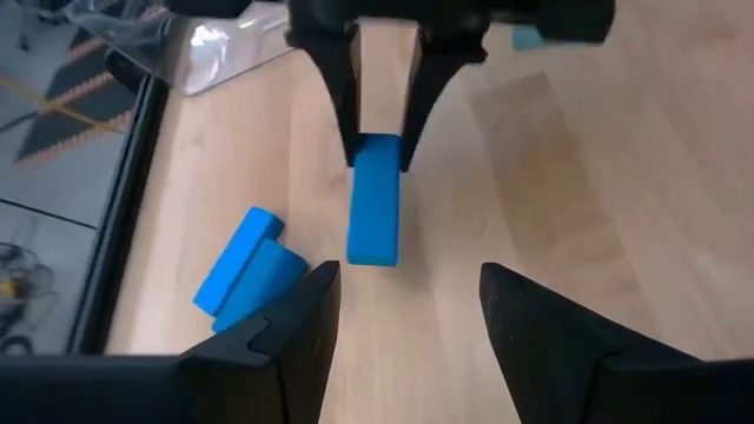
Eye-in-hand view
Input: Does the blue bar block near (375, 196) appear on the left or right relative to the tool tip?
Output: Pretty sure it's left.
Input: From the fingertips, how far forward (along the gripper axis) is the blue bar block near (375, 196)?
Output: About 8.7 centimeters.
